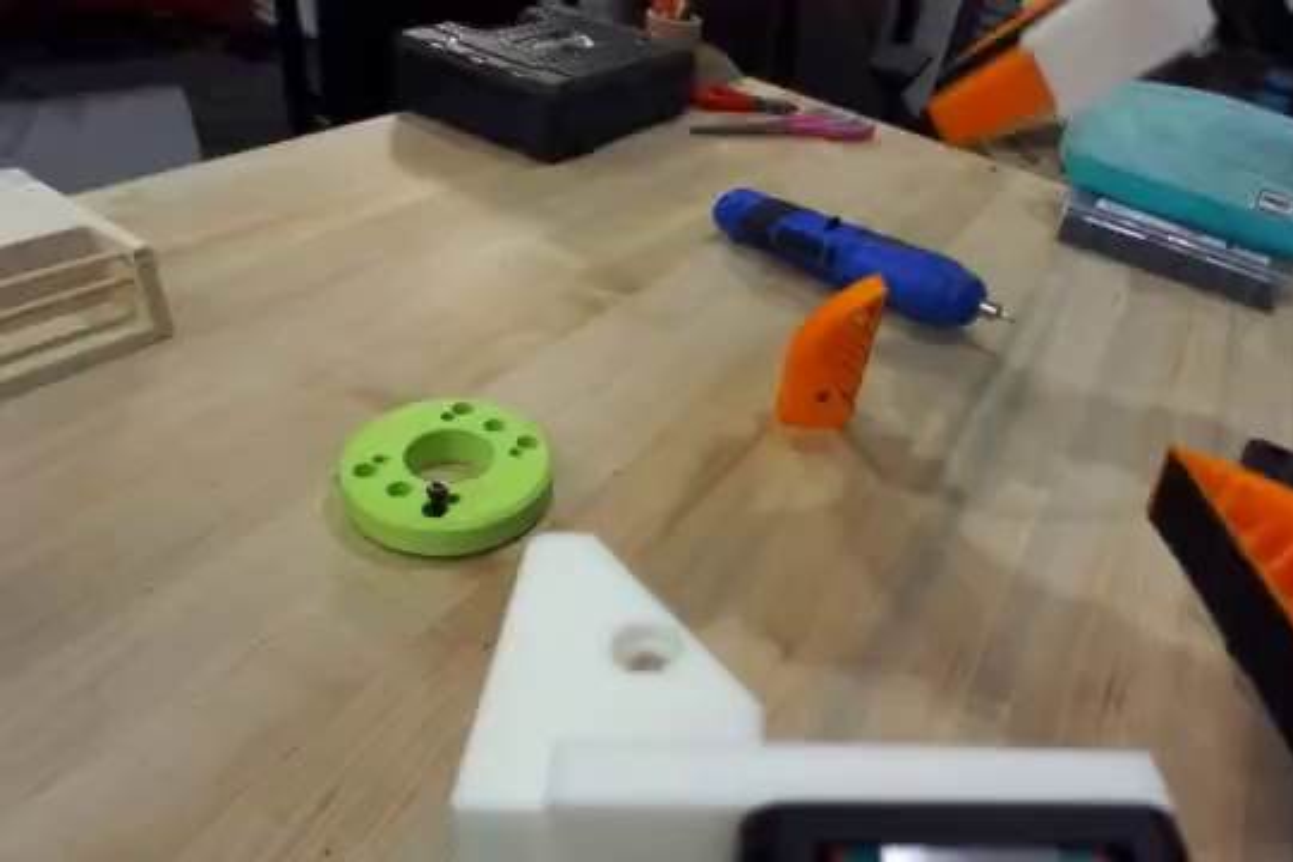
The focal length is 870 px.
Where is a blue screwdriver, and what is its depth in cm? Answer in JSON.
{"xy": [939, 295], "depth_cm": 57.2}
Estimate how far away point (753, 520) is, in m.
0.417
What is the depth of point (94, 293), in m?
0.413
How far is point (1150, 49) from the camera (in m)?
0.295
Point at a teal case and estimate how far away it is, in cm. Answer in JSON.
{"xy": [1179, 152], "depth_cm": 75.0}
